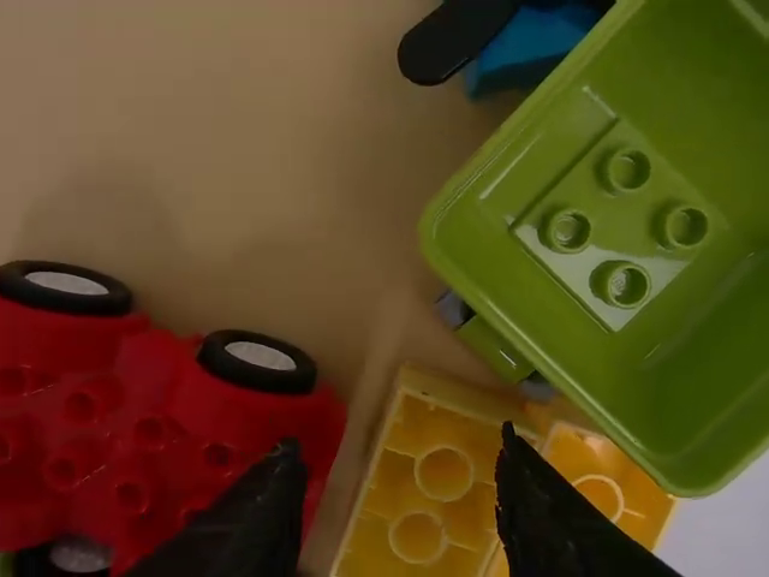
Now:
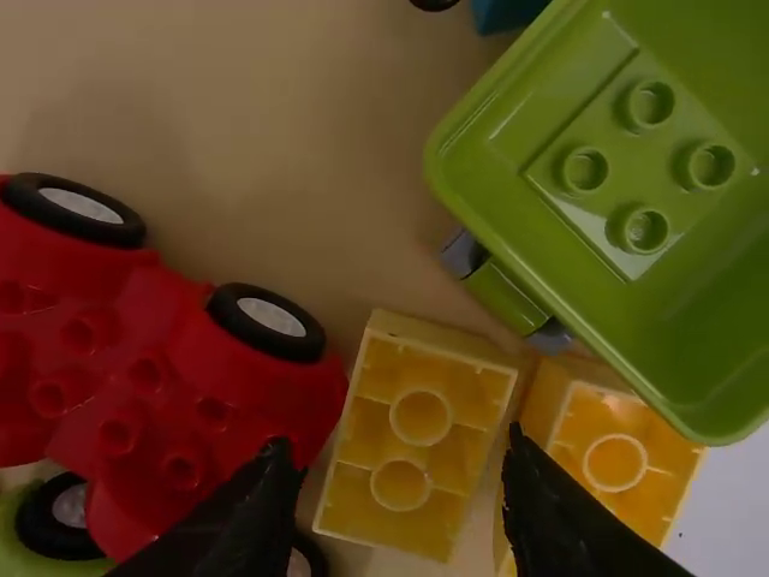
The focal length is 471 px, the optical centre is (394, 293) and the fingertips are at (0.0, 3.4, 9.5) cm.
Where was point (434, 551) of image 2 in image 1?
out of view
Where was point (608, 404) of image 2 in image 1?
[587, 446]
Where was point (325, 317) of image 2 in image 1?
[317, 354]
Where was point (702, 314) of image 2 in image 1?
[680, 366]
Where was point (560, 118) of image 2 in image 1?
[546, 180]
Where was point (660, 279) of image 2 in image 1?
[640, 331]
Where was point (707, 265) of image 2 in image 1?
[684, 318]
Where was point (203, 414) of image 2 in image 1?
[209, 462]
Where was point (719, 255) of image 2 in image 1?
[695, 309]
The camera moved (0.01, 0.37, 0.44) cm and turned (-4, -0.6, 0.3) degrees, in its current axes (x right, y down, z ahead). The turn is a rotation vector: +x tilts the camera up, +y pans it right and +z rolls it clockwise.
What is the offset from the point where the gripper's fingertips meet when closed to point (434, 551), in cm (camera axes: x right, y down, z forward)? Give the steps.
In image 1: out of view, so can't triangulate
Depth ~ 10.1 cm
Right of the camera = (x - centre x) * depth / focal length = (434 - 394) * 10.1 / 471 = 0.9 cm
Down from the camera = (y - centre y) * depth / focal length = (551 - 293) * 10.1 / 471 = 5.5 cm
From the fingertips = (right, down, depth) - fingertips = (0.9, 5.5, 10.1) - (0.0, 3.4, 9.5) = (0.9, 2.1, 0.6) cm
Between the fingers? no
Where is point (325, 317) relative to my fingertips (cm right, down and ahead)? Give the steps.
In image 1: (317, 354)
Lens distortion: small
Corrected for the turn = (317, 354) rotated by (4, 0.6, -0.3) degrees = (323, 321)
Shift in y = 321 - 317 = 4 px, too small to triangulate
Depth ~ 12.0 cm
Right of the camera = (x - centre x) * depth / focal length = (325 - 394) * 12.0 / 471 = -1.8 cm
Down from the camera = (y - centre y) * depth / focal length = (317 - 293) * 12.0 / 471 = 0.6 cm
From the fingertips = (right, down, depth) - fingertips = (-1.8, 0.6, 12.0) - (0.0, 3.4, 9.5) = (-1.8, -2.8, 2.5) cm
Between the fingers? no
